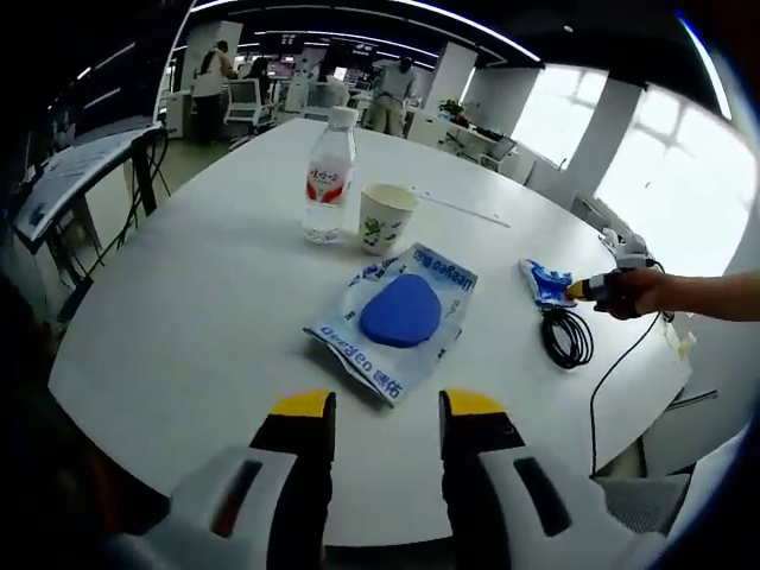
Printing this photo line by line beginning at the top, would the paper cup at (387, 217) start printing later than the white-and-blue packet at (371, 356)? no
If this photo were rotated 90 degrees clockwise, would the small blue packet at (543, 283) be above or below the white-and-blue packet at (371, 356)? below
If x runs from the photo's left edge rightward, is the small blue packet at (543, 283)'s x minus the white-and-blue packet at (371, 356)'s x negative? no
